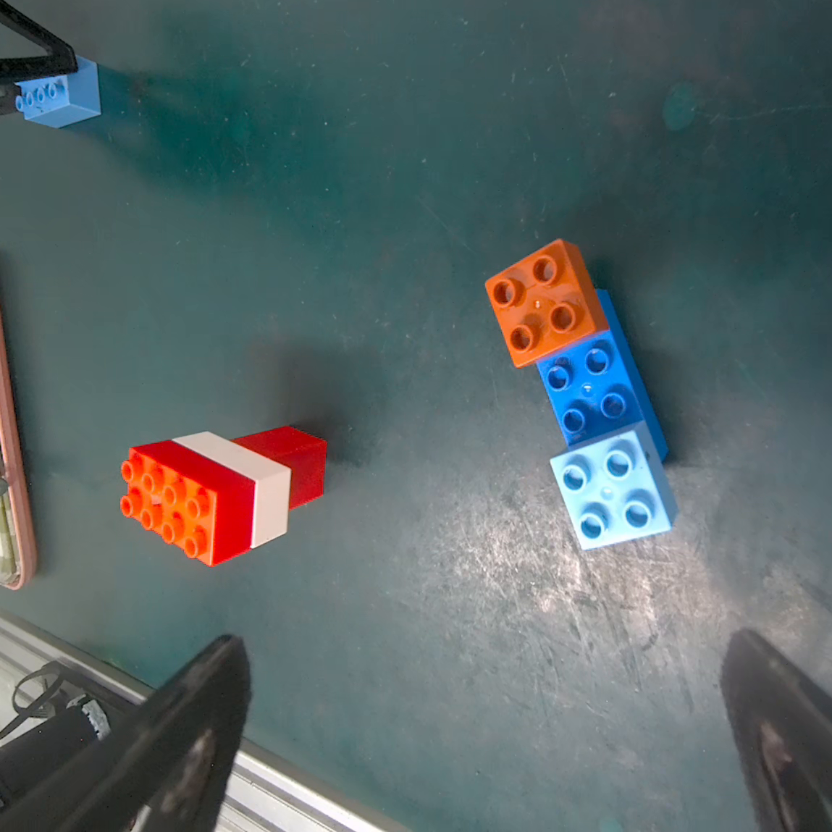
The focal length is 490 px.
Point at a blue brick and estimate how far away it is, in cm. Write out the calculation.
Location: (615, 489)
Opposite edges: (567, 508), (664, 472)
Size in the image = sqrt((664 - 567)^2 + (508 - 472)^2) = 103 px
True size: about 3.4 cm
Distance = focal length * true size / size in the image = 490 * 3.4 / 103 = 16.2 cm
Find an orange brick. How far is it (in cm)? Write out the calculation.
Location: (543, 296)
Opposite edges: (498, 321), (591, 282)
Size in the image = sqrt((591 - 498)^2 + (321 - 282)^2) = 101 px
True size: about 3.4 cm
Distance = focal length * true size / size in the image = 490 * 3.4 / 101 = 16.5 cm
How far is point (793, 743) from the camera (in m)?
0.07
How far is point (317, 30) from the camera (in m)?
0.25
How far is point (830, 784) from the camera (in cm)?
6.6
